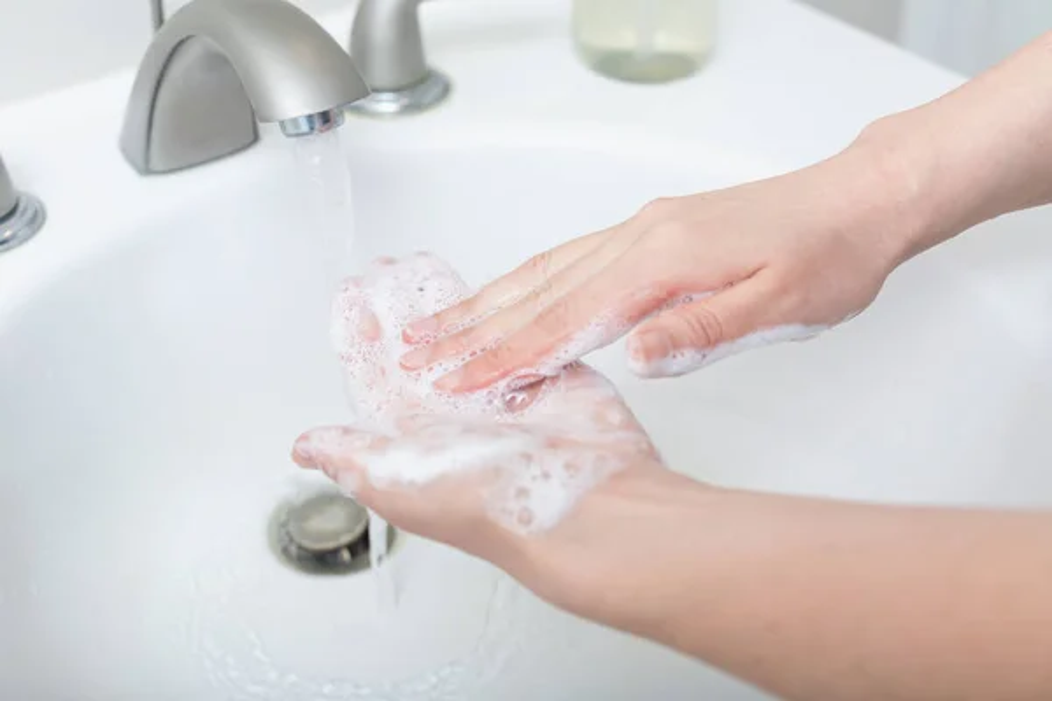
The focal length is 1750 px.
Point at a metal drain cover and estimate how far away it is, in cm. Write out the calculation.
Position in the image: (323, 535)
Edges: (270, 528), (395, 542)
Span in pixels = √((395 − 270)² + (542 − 528)²) = 126 px
Physical span ≈ 4.5 cm
Depth = focal length × physical span / span in pixels = 1750 × 4.5 / 126 = 62.5 cm
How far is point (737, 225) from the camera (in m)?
0.526
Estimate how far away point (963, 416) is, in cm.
56.8
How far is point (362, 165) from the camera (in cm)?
62.7
